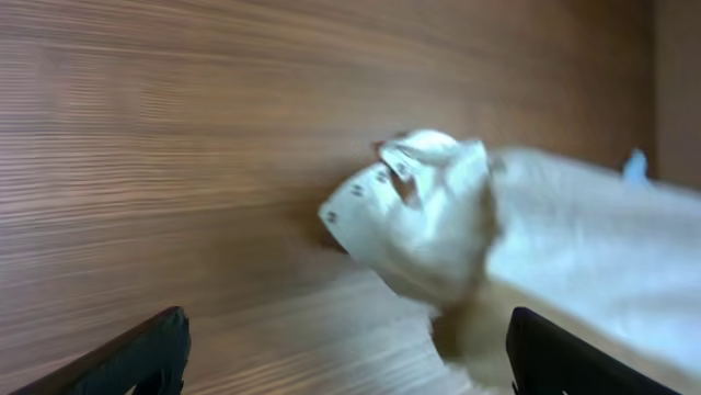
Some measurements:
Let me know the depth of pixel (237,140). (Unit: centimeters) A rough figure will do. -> 26 cm
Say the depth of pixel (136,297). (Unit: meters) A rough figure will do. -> 0.23 m
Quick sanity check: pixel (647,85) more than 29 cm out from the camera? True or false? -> True
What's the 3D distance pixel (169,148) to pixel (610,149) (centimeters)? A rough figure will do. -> 68 cm
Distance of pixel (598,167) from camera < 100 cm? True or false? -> True
